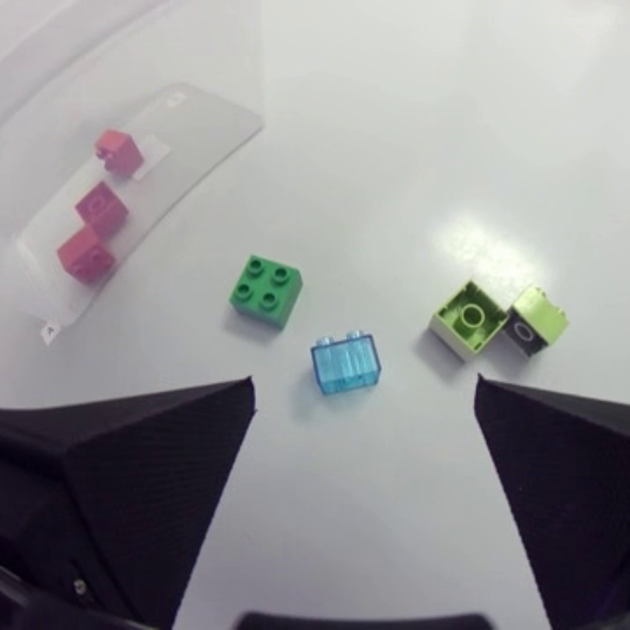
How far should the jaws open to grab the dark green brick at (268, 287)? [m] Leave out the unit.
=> 0.036
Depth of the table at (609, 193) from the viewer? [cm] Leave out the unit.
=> 27.6
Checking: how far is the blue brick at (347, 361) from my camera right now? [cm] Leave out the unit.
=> 19.1
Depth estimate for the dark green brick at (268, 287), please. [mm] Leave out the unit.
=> 219
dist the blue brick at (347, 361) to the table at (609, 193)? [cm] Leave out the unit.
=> 25.4
